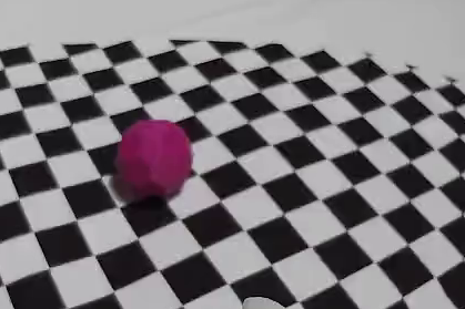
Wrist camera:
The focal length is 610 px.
<question>How wide is the pink ball at (x=154, y=156) where the fingers would close on it?</question>
<answer>Looks like 3.2 cm.</answer>
<question>For this image, determine the depth of the pink ball at (x=154, y=156).</question>
<answer>Roughly 25.0 cm from the viewpoint.</answer>
